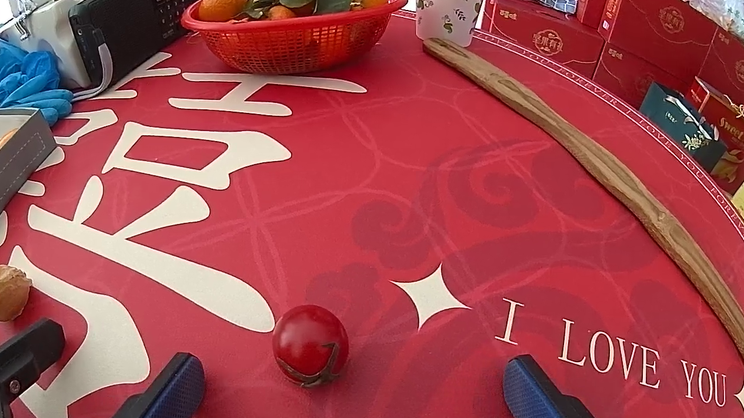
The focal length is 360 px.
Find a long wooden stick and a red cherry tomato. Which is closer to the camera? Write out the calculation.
Long wooden stick: pixel (665, 229), depth ≈ 14.4 cm
Red cherry tomato: pixel (309, 338), depth ≈ 10.2 cm
Depths: 10.2 < 14.4
Closer to the camera: red cherry tomato
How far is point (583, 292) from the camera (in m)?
0.13
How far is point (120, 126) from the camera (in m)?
0.21
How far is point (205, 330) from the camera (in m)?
0.12
